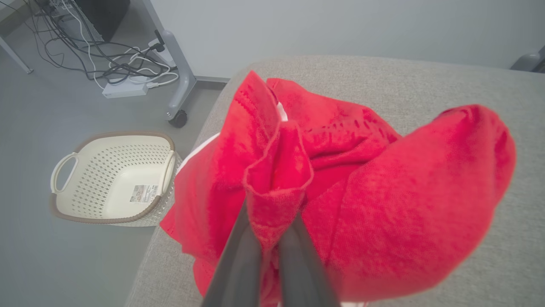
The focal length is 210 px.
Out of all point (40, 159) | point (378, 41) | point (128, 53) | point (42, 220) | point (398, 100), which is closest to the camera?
point (398, 100)

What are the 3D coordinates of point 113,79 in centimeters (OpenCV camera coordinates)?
(-72.0, -37.9, 91.4)

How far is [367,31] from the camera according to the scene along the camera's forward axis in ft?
1.586

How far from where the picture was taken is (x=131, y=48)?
1030 millimetres

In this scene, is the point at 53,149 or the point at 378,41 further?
the point at 53,149

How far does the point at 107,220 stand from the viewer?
0.436 meters

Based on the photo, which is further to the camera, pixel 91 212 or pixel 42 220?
pixel 42 220

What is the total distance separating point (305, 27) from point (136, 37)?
3.634ft

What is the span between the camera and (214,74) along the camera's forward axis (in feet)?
2.366

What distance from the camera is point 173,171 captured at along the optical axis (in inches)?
20.62

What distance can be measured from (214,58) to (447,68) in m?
0.613

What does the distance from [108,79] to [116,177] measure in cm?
56.7

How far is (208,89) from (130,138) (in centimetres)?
35.5

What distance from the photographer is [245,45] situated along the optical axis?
59.3 centimetres

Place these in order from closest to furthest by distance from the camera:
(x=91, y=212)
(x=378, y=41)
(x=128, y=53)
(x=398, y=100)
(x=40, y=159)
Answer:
1. (x=398, y=100)
2. (x=378, y=41)
3. (x=91, y=212)
4. (x=40, y=159)
5. (x=128, y=53)

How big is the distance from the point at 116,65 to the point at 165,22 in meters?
0.563

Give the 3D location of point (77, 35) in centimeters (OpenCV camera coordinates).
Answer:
(-103.7, -68.0, 104.0)

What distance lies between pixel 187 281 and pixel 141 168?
23.35 inches

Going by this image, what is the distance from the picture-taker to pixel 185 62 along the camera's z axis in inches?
27.76

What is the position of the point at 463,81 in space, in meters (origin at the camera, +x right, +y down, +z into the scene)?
(0.240, -0.103, 0.250)

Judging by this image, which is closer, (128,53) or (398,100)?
(398,100)

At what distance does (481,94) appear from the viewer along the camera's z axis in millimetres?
234

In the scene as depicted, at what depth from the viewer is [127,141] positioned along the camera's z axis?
584 mm
